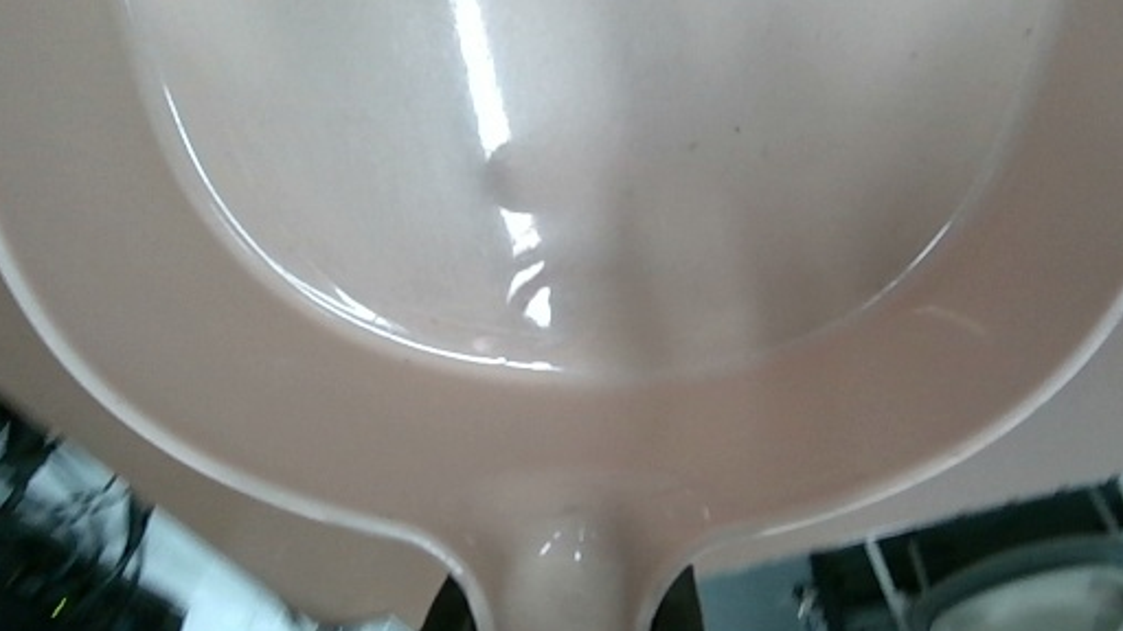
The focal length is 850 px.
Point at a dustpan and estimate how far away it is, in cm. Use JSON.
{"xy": [575, 115], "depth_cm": 21.4}
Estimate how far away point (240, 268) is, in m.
0.20
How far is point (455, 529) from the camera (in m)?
0.16
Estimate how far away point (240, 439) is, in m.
0.16
